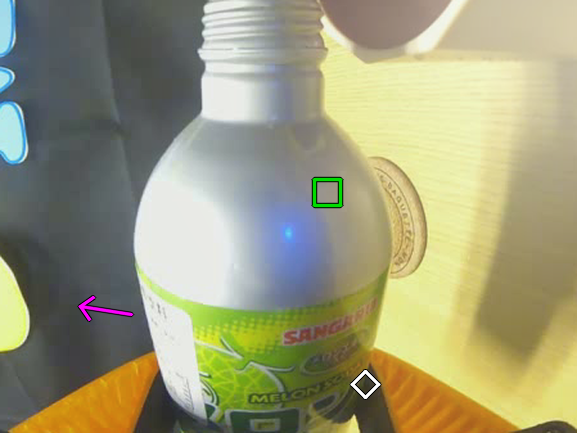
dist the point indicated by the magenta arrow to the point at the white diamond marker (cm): 69.5
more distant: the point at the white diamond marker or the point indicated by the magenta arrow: point indicated by the magenta arrow
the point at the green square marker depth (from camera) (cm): 8.4
